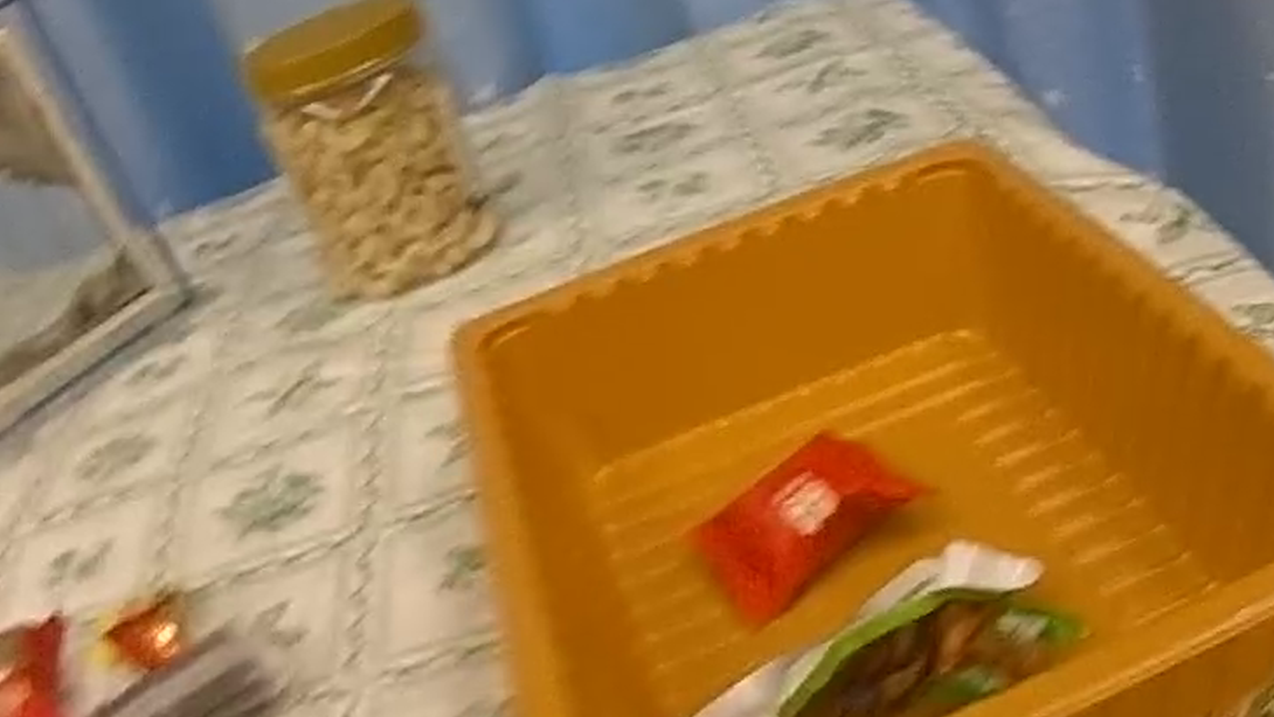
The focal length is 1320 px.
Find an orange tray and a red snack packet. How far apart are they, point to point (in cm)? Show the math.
Orange tray: at (935, 310), depth ≈ 48.4 cm
Red snack packet: at (790, 523), depth ≈ 39.6 cm
Offset in the image plane ≈ 10.3 cm
Depth offset = 48.4 − 39.6 = 8.8 cm
Total distance = √(offset in the image plane² + depth offset²) = √(10.3² + 8.8²) = 13.5 cm
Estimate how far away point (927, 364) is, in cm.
47.8
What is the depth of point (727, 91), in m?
0.75
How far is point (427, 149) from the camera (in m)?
0.63
